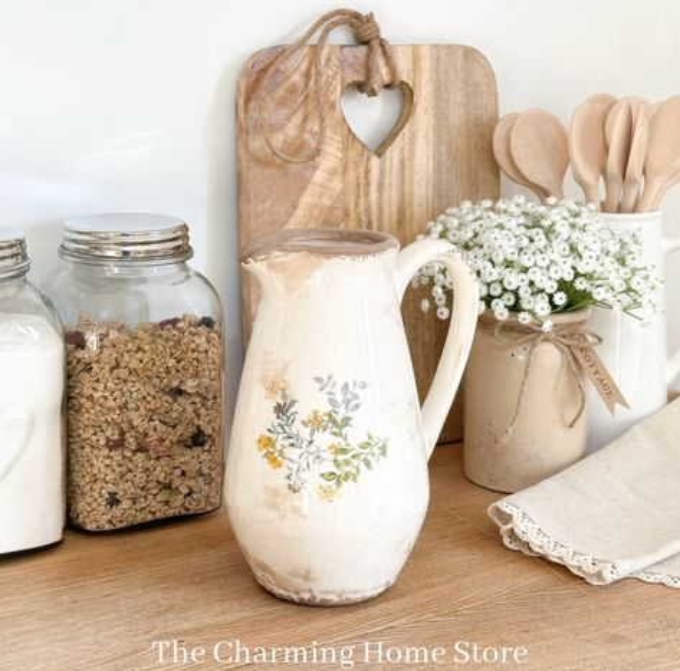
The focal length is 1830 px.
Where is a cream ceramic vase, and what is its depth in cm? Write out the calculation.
Position in the image: (338, 413)
Opposite edges: (312, 602), (361, 232)
Apparent size = √((361 - 312)² + (602 - 232)²) = 373 px
Actual size ≈ 24.4 cm
Depth = focal length × actual size / apparent size = 1830 × 24.4 / 373 = 119.7 cm
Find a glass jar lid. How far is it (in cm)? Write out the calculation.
Position in the image: (127, 237)
Opposite edges: (63, 236), (187, 239)
Apparent size = √((187 - 63)² + (239 - 236)²) = 124 px
Actual size ≈ 8.7 cm
Depth = focal length × actual size / apparent size = 1830 × 8.7 / 124 = 128.4 cm
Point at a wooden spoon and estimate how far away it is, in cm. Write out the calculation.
Position in the image: (617, 151)
Opposite edges: (611, 211), (623, 99)
Apparent size = √((623 - 611)² + (211 - 99)²) = 113 px
Actual size ≈ 8.8 cm
Depth = focal length × actual size / apparent size = 1830 × 8.8 / 113 = 142.5 cm
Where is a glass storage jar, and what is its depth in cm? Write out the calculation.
Position in the image: (140, 371)
Opposite edges: (128, 216), (148, 520)
Apparent size = √((148 - 128)² + (520 - 216)²) = 305 px
Actual size ≈ 21.6 cm
Depth = focal length × actual size / apparent size = 1830 × 21.6 / 305 = 129.6 cm
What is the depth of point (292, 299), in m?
1.190
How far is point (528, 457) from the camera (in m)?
1.404
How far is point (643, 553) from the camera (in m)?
1.278
